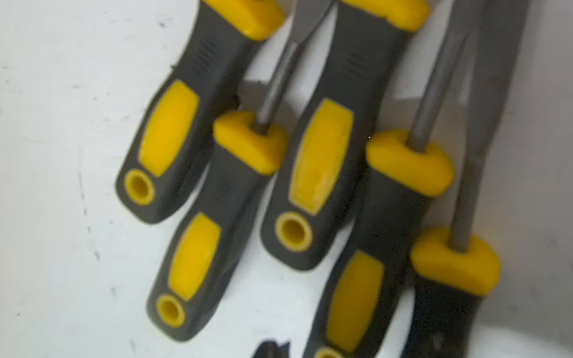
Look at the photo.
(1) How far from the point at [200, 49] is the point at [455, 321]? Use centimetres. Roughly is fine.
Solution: 7 cm
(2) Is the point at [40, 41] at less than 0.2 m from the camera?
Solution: yep
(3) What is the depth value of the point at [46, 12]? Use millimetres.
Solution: 129 mm
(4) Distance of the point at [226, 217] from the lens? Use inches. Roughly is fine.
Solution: 4 in
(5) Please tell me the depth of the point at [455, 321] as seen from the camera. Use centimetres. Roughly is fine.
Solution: 10 cm
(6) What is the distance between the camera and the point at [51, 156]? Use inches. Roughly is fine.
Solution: 6 in
